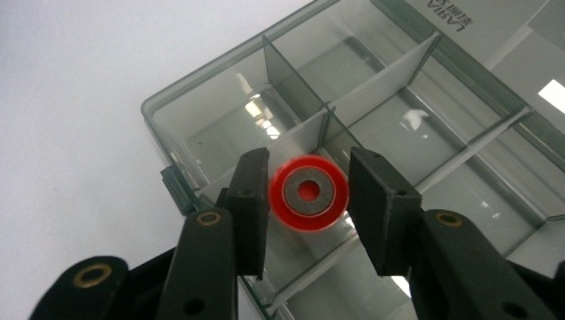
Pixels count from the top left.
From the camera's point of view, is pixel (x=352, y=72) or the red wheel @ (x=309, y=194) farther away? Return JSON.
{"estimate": "pixel (x=352, y=72)"}

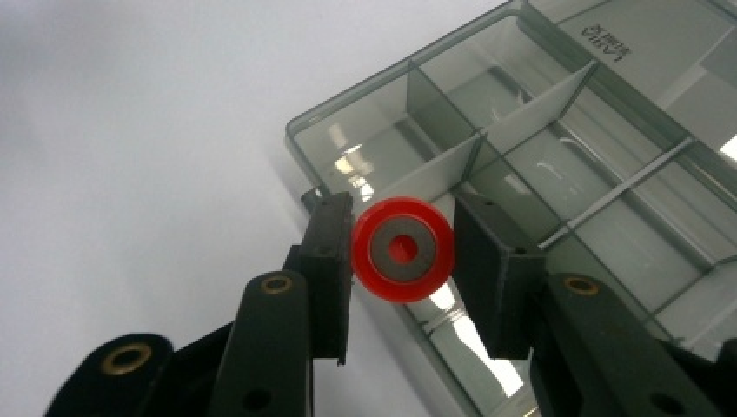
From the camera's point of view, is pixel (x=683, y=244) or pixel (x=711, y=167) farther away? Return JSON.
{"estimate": "pixel (x=683, y=244)"}

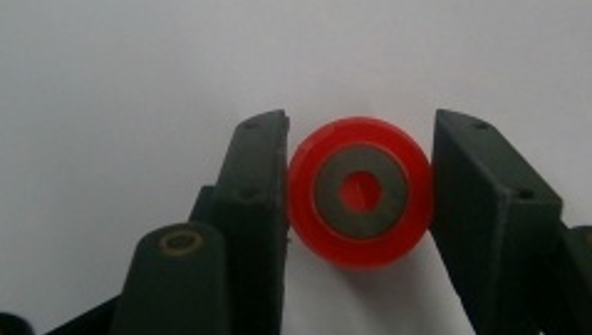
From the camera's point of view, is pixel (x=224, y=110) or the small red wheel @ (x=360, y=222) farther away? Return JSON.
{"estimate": "pixel (x=224, y=110)"}

